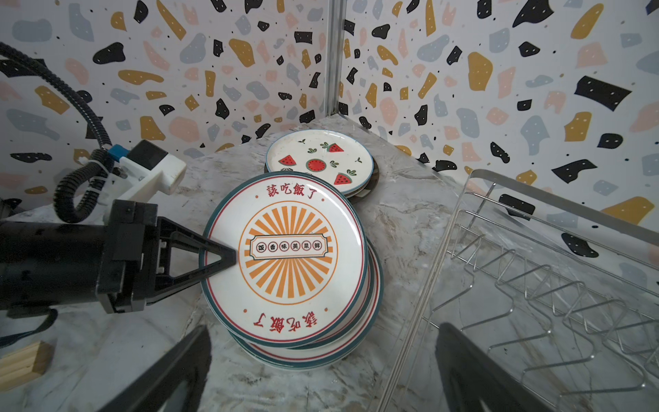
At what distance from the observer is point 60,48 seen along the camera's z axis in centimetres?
36.0

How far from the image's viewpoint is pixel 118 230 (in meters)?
0.171

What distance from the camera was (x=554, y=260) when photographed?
1.186ft

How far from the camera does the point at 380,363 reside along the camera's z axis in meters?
0.252

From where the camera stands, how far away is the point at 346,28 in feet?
1.936

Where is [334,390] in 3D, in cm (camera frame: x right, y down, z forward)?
(1.0, 17.7, 23.3)

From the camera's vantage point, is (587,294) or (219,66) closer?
(587,294)

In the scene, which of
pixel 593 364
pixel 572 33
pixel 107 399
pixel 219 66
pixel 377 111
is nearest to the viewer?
pixel 107 399

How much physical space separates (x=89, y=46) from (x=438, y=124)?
2.127 feet

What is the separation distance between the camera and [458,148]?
485 millimetres

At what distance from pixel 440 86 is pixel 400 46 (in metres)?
0.123

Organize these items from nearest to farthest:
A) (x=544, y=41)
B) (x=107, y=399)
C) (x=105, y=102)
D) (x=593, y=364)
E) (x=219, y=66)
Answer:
(x=107, y=399)
(x=593, y=364)
(x=544, y=41)
(x=105, y=102)
(x=219, y=66)

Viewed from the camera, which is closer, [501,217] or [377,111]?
[501,217]

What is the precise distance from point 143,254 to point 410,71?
21.89 inches

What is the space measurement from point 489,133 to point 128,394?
0.545 meters

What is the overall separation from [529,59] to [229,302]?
1.715 ft

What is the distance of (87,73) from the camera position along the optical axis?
0.390 meters

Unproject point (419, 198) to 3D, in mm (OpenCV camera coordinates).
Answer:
(183, -10, 444)

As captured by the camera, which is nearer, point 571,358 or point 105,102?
point 571,358

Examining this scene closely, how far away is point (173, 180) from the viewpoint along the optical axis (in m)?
0.232

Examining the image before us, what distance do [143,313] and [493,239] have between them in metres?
0.513

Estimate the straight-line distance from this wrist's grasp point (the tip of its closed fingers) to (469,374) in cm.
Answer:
5.2

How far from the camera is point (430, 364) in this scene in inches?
9.97

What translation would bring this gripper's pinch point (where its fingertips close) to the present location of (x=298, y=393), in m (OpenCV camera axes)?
(-0.025, 0.127, 0.137)

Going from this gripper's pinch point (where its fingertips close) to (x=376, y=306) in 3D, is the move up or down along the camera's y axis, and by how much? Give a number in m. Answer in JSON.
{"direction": "down", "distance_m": 0.056}

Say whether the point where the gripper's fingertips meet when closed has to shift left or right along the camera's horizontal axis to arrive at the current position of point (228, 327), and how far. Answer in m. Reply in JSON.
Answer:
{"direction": "left", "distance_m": 0.090}

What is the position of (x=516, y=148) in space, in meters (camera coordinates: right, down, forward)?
(0.340, -0.092, 0.408)
